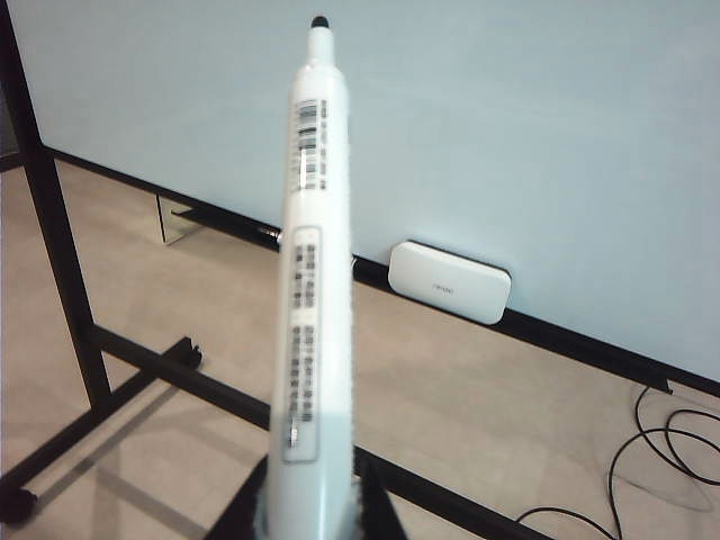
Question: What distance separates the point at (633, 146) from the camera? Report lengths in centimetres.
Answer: 42.6

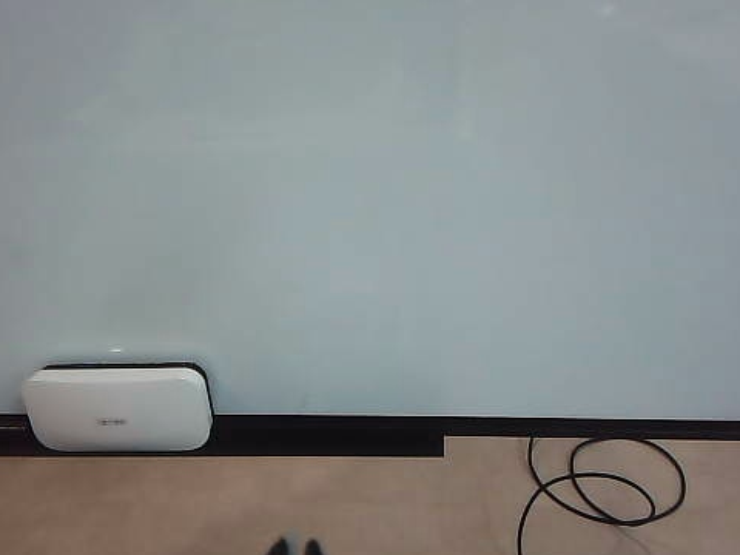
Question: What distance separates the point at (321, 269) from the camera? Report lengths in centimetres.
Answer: 45.7

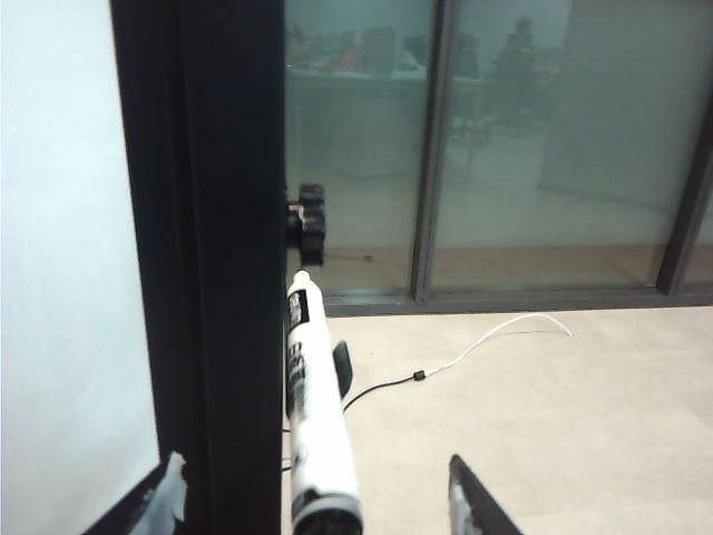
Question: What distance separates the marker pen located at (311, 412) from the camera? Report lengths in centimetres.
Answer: 13.3

